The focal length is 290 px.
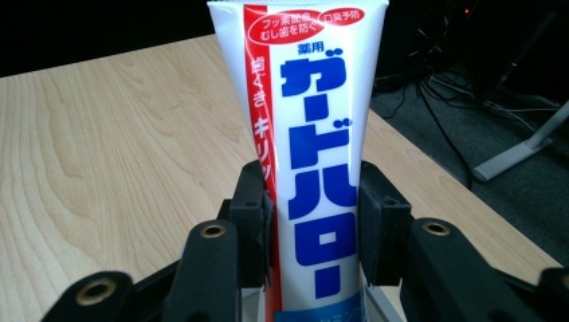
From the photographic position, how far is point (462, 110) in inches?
56.25

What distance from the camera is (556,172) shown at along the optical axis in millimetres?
1208

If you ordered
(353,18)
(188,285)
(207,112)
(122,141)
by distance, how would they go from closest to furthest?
(188,285) < (353,18) < (122,141) < (207,112)

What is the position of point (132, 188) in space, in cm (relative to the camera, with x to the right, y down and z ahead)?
(-14.7, 2.7, 28.2)

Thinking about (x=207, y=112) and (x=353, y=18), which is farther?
(x=207, y=112)

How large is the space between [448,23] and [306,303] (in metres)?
1.705

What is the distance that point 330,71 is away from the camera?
7.8 cm

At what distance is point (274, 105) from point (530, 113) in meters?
1.823

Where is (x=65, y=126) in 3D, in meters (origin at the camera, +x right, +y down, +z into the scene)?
(-0.248, -0.038, 0.327)

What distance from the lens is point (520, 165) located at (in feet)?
4.004

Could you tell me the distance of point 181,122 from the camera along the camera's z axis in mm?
346

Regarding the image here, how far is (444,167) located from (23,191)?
1.280 m

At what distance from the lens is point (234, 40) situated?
7.8 cm

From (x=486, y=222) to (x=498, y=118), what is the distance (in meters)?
1.426

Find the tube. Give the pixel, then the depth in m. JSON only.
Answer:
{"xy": [305, 134], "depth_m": 0.080}

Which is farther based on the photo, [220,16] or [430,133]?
[430,133]

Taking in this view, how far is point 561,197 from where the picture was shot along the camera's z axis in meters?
1.124

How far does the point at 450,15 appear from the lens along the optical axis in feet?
4.548
